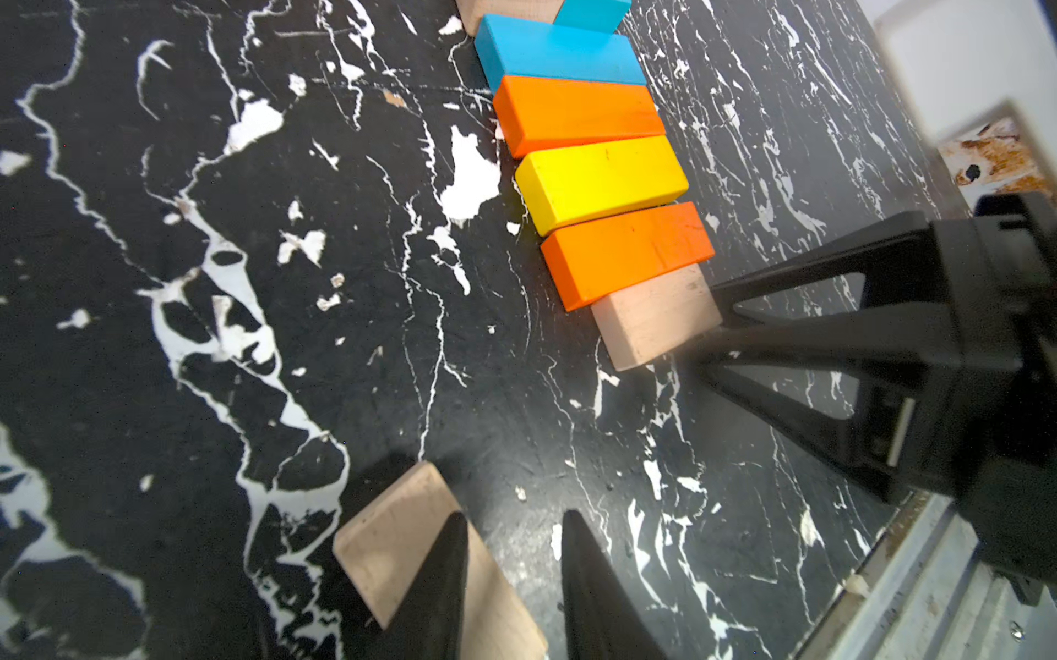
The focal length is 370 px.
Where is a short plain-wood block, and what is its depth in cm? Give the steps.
Position in the image: (651, 317)
Edges: (644, 282), (670, 350)
Apparent size = sqrt((670 - 644)^2 + (350 - 282)^2) = 73 px
Actual size: about 2.9 cm
Depth = focal length * actual size / apparent size = 370 * 2.9 / 73 = 14.7 cm
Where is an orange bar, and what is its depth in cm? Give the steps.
Position in the image: (603, 255)
Edges: (614, 216), (640, 282)
Apparent size = sqrt((640 - 614)^2 + (282 - 216)^2) = 71 px
Actual size: about 2.9 cm
Depth = focal length * actual size / apparent size = 370 * 2.9 / 71 = 15.1 cm
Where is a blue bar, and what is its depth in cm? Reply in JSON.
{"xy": [519, 47], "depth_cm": 16.4}
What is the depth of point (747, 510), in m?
0.167
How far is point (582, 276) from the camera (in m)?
0.144
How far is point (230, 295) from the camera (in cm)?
10.5
